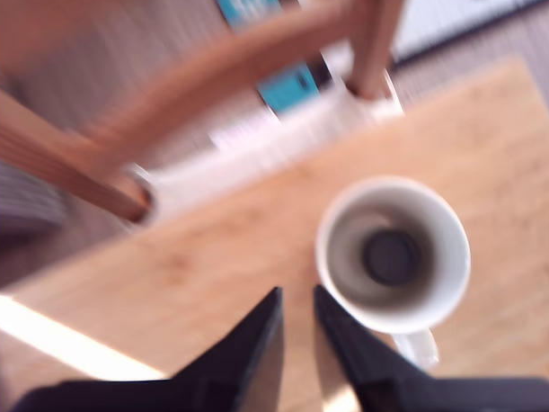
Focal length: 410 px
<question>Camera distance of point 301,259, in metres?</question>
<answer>0.306 m.</answer>
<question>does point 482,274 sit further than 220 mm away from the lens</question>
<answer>Yes.</answer>
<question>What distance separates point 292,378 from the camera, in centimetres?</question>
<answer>29.8 cm.</answer>
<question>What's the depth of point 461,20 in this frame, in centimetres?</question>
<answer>105.2 cm.</answer>
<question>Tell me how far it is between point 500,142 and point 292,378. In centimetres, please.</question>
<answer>23.7 cm.</answer>
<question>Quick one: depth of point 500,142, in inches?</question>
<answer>12.2 in.</answer>
